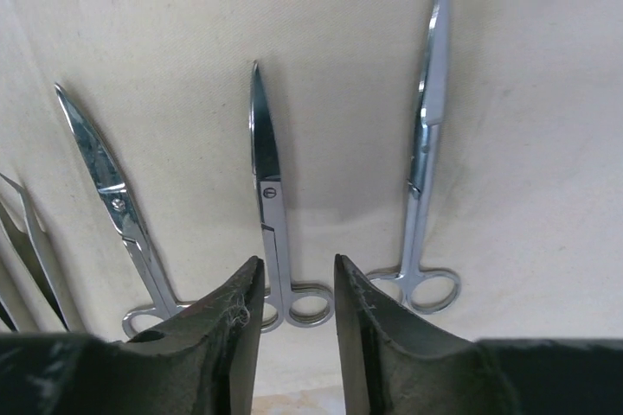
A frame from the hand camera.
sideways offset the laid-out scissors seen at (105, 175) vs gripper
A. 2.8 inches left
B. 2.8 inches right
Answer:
A.
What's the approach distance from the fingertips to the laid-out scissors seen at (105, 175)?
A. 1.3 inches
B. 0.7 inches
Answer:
B.
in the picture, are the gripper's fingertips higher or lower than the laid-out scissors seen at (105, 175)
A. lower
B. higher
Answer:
A.
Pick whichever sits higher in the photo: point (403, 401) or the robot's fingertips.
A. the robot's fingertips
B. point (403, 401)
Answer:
A.
